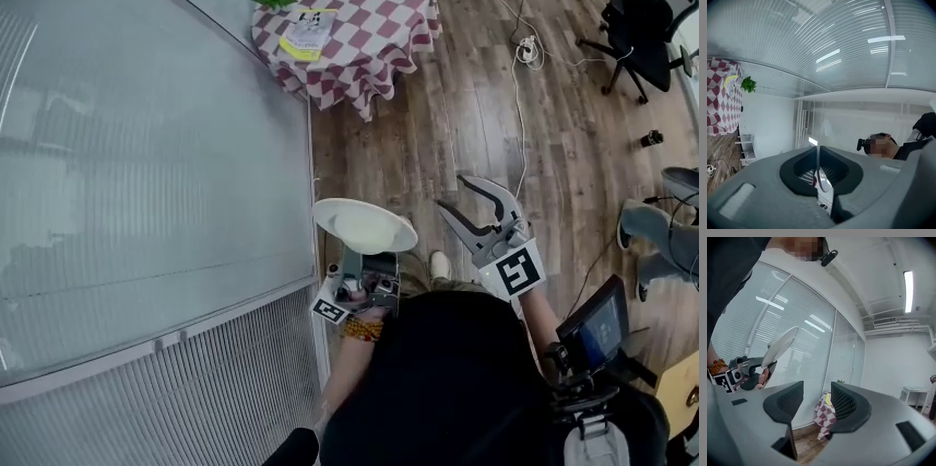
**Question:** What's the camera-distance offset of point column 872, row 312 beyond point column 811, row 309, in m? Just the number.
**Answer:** 1.17

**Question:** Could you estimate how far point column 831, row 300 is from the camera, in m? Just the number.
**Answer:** 1.21

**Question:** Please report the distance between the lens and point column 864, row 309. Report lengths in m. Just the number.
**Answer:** 2.17

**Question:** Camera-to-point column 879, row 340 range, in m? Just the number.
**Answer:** 2.48

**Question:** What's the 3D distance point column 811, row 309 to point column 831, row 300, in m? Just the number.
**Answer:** 0.61

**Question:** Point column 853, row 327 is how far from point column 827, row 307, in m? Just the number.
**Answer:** 1.10

